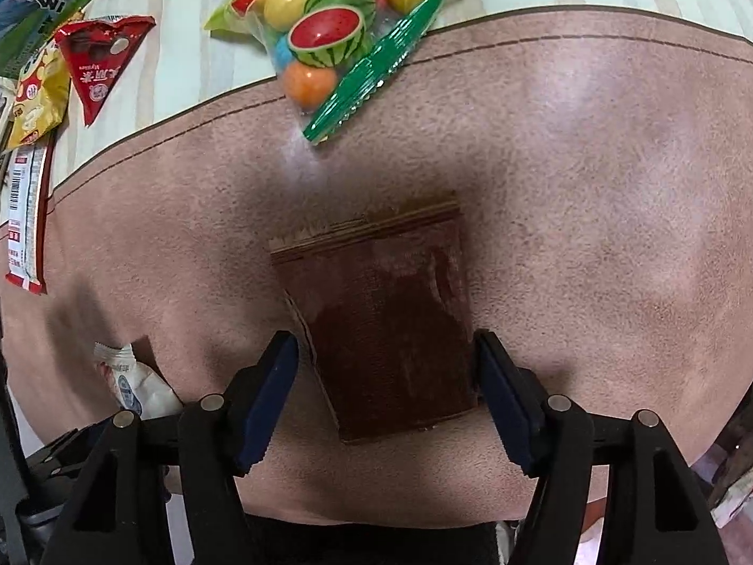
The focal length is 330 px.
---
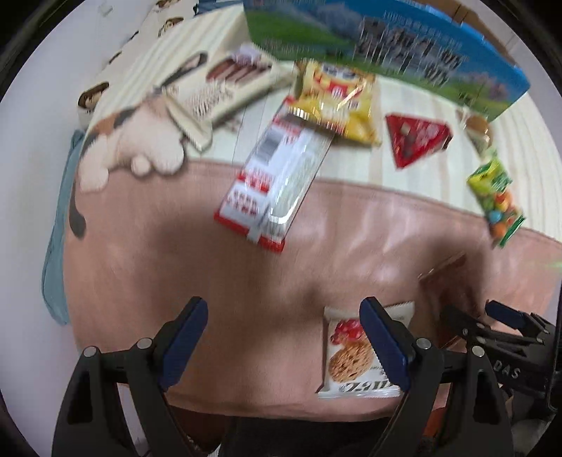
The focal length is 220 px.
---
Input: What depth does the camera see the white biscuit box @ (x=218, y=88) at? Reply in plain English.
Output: Estimated at 15.8 centimeters.
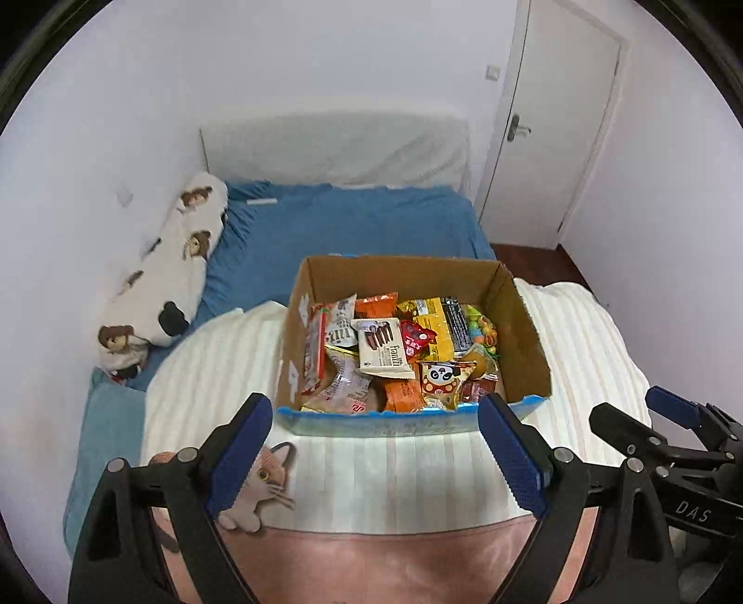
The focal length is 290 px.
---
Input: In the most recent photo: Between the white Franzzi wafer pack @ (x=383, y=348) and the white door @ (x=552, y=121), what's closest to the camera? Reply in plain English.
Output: The white Franzzi wafer pack.
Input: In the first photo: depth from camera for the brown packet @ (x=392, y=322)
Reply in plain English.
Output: 11.1 centimeters or so.
